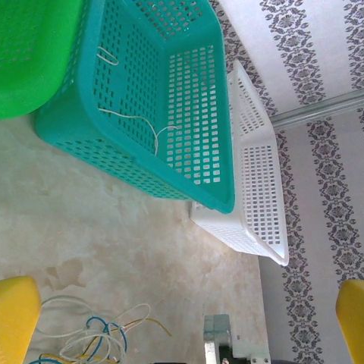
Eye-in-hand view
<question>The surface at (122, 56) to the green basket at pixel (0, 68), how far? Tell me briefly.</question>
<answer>Just about 9.8 inches.</answer>
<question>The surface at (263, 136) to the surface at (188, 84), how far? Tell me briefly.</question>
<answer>Just about 12.4 inches.</answer>
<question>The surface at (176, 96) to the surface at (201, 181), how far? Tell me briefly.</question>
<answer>Just about 6.2 inches.</answer>
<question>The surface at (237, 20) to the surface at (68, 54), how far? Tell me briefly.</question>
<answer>Just about 19.0 inches.</answer>
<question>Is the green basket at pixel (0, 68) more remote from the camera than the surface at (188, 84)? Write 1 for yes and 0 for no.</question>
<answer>0</answer>
